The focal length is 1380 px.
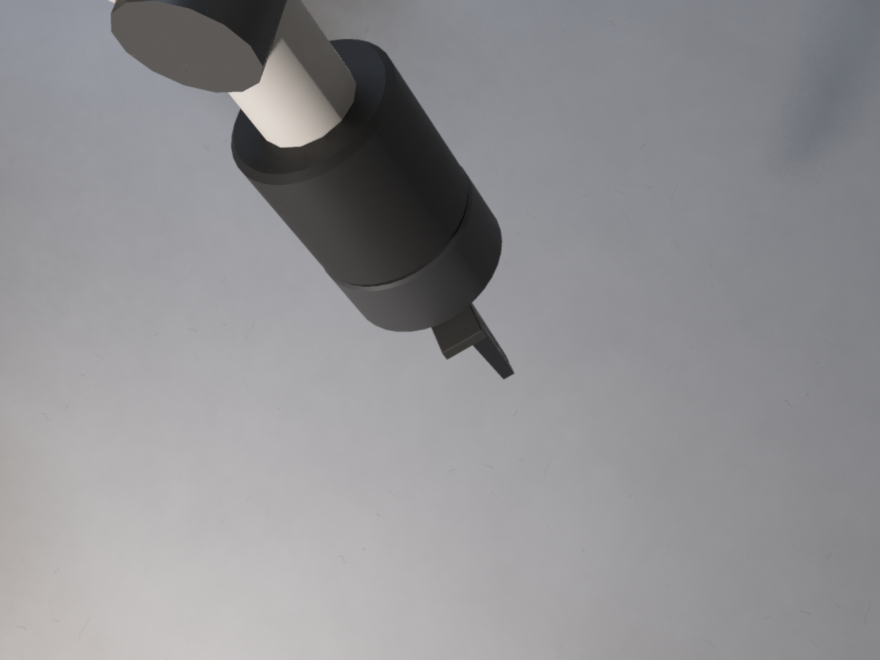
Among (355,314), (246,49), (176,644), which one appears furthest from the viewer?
(355,314)

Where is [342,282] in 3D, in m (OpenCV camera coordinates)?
(-0.042, -0.020, 0.593)

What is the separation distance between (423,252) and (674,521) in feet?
1.150

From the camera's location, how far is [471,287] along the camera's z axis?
59.6cm

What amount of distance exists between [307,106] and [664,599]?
439 mm

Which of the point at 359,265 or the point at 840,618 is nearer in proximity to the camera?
the point at 359,265

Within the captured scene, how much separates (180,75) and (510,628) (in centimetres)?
44.4

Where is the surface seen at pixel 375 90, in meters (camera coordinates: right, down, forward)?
(-0.025, -0.093, 0.532)

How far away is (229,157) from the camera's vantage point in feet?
3.064

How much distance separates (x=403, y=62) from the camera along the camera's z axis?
3.150 ft

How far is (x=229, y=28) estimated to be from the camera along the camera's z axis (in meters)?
0.462

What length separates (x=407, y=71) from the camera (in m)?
0.958

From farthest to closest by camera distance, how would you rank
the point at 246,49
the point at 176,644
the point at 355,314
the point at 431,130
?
the point at 355,314 → the point at 176,644 → the point at 431,130 → the point at 246,49

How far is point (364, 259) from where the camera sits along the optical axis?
565 mm

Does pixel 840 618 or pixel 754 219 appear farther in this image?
pixel 754 219

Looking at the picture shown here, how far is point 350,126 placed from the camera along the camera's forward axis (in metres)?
0.527

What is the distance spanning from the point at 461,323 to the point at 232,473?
0.307 metres

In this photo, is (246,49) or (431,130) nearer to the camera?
(246,49)

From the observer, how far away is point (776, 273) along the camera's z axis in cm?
90.6

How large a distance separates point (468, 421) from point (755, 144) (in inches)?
10.99

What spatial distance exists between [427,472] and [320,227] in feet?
1.104

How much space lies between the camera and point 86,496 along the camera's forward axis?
85.2 centimetres

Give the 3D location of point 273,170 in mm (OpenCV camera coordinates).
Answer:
(-64, -62, 532)
